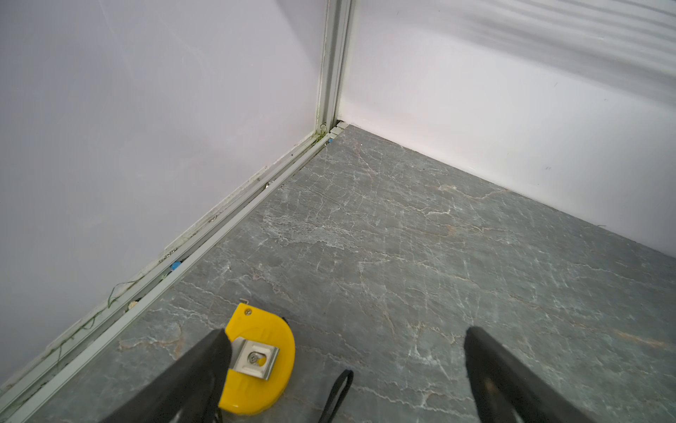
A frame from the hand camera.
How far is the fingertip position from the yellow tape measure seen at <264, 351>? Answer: 94 mm
